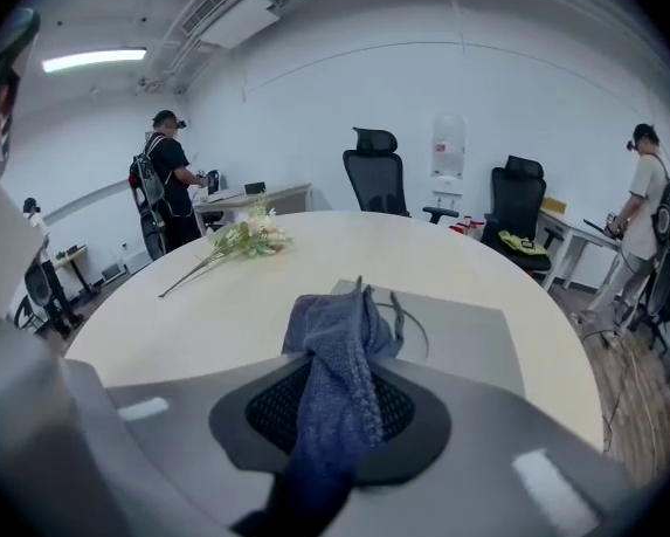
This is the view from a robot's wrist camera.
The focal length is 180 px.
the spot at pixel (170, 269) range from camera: 0.360 metres
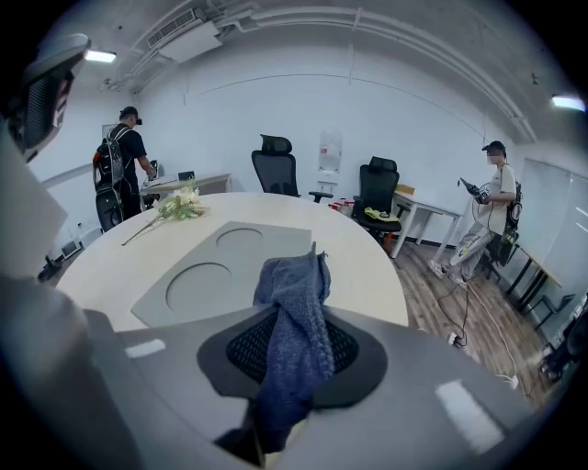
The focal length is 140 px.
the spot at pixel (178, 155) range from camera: 1.855 metres
